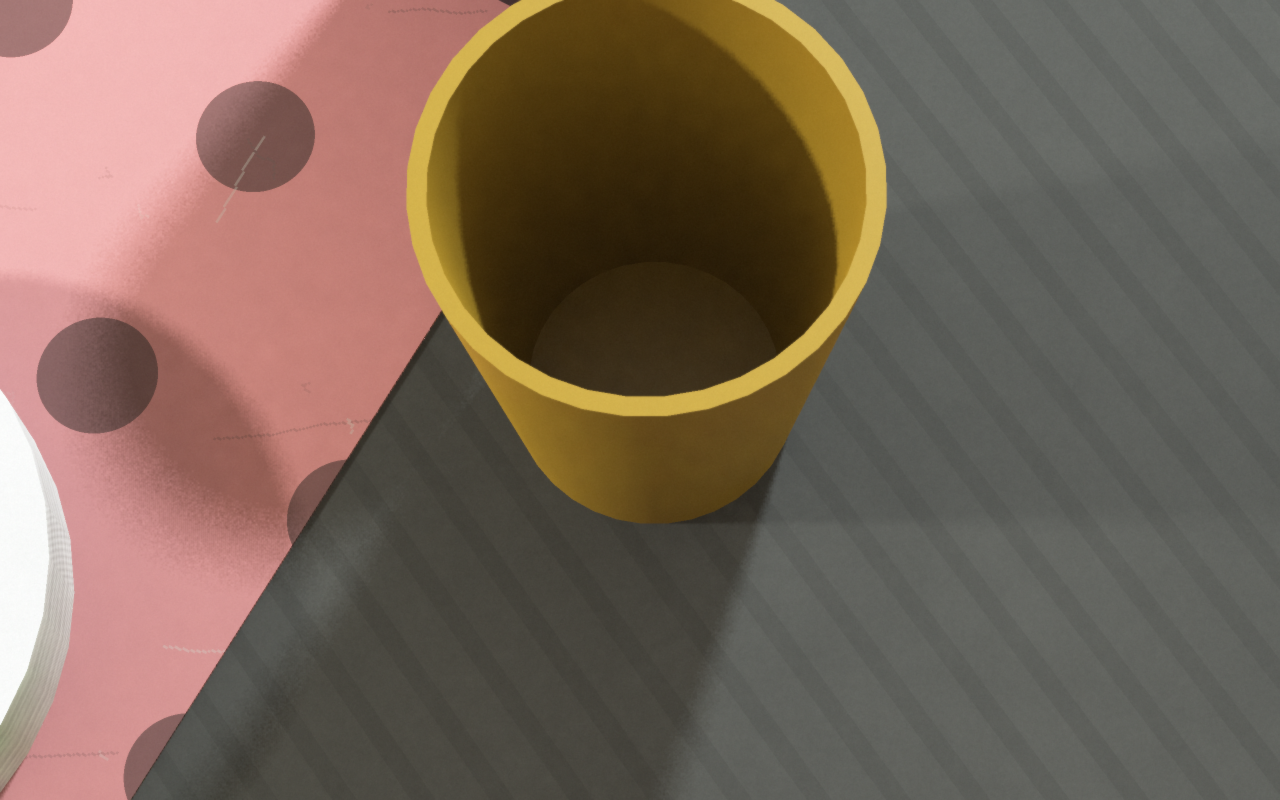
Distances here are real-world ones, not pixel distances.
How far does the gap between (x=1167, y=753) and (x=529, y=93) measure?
0.159 m

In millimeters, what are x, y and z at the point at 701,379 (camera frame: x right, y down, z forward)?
(11, -4, 595)

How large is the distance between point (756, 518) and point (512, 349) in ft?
0.173

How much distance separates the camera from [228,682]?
58.5 cm

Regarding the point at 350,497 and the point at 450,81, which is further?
the point at 350,497

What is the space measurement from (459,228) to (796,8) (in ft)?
0.376

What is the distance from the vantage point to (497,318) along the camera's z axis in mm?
564

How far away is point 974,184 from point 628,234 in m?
0.065

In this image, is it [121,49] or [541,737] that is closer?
[541,737]

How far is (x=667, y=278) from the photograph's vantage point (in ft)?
1.971

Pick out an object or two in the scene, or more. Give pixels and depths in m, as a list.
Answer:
- cup [648,235]: 0.592 m

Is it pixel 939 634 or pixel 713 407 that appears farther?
pixel 939 634

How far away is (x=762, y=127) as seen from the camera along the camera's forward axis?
54.2 centimetres

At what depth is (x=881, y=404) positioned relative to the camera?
23.52 inches

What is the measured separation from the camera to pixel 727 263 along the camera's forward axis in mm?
593

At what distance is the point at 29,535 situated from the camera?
0.567 m

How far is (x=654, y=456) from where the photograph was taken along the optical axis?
52.7cm

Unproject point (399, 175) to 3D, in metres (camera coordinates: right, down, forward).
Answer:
(-0.043, -0.040, 0.611)
